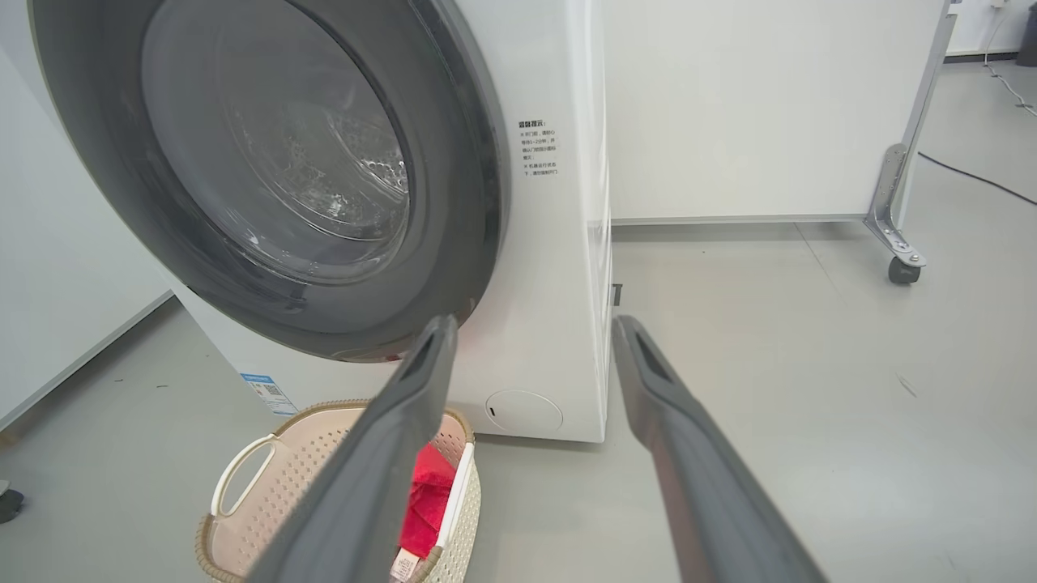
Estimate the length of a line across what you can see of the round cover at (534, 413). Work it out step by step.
Actual span ≈ 10.5 cm
Endpoints: (488, 413), (561, 413)
Span in pixels = 561 - 488 = 73 px
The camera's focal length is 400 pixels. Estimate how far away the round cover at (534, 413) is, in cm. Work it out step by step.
Depth = focal length * actual span / span in pixels = 400 * 10.5 / 73 = 57.5 cm
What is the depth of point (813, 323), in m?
0.724
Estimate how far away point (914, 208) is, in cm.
96.4
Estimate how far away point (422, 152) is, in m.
0.317
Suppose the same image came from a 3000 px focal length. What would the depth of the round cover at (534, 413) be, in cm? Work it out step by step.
Depth = focal length * actual span / span in pixels = 3000 * 10.5 / 73 = 431.5 cm
